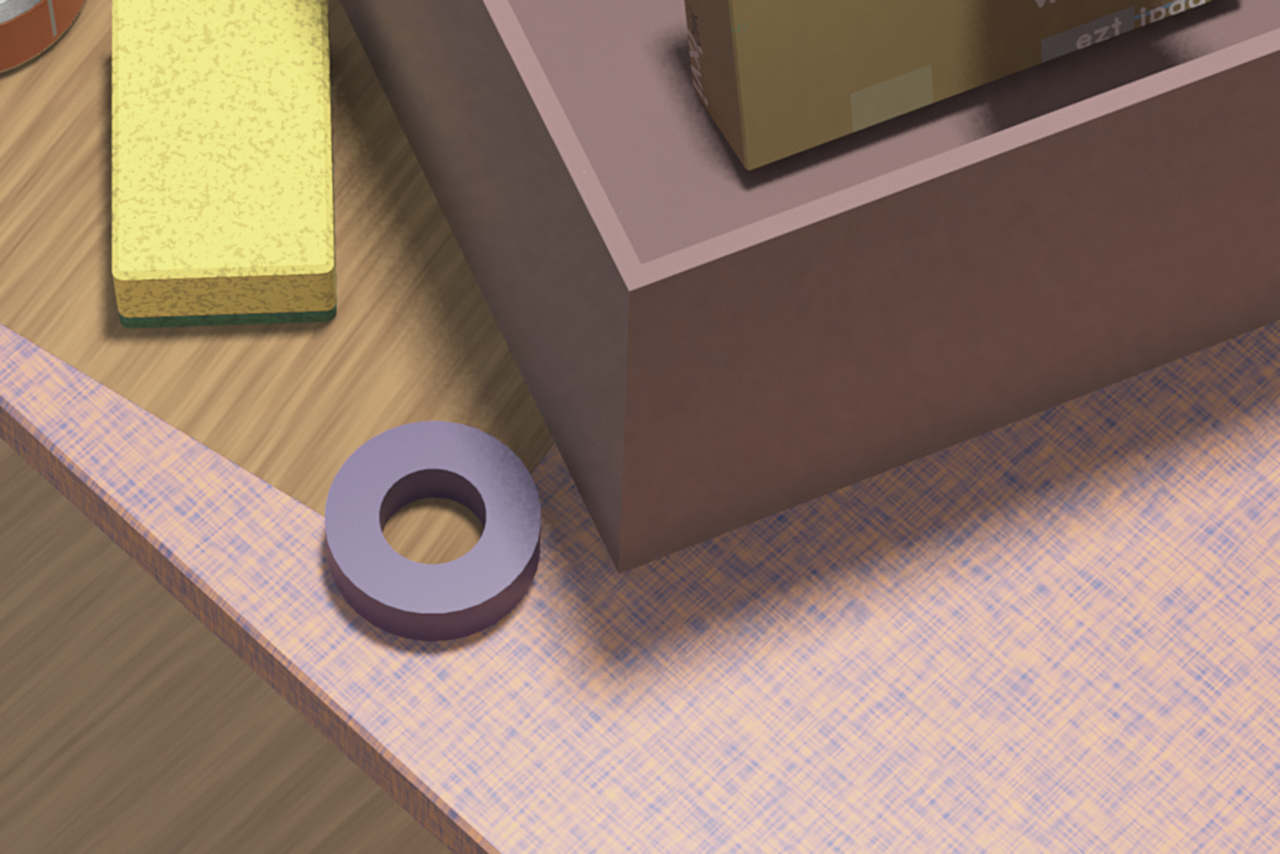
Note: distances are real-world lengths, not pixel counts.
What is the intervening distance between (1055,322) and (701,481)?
115 mm

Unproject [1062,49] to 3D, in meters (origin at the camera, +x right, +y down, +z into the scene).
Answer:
(0.133, -0.118, 1.512)

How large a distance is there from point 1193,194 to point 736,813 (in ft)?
0.732

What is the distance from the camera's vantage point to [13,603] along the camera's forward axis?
2372mm

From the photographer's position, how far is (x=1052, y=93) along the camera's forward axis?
59.84 inches

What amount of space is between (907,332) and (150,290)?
0.236 metres

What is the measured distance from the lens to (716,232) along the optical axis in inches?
58.80

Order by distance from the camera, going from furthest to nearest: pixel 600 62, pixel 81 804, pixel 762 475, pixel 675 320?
pixel 81 804 > pixel 600 62 > pixel 762 475 > pixel 675 320

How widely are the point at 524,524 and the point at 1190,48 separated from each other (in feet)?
0.907

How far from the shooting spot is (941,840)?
140.2cm

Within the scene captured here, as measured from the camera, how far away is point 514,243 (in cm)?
141.1

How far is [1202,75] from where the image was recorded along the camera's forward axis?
52.22 inches

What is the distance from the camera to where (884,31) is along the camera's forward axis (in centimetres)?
147.4

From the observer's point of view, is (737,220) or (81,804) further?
(81,804)

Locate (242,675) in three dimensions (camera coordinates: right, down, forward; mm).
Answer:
(-194, 122, 2356)

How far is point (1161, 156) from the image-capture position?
135.6cm

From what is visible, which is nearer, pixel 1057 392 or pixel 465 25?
pixel 465 25
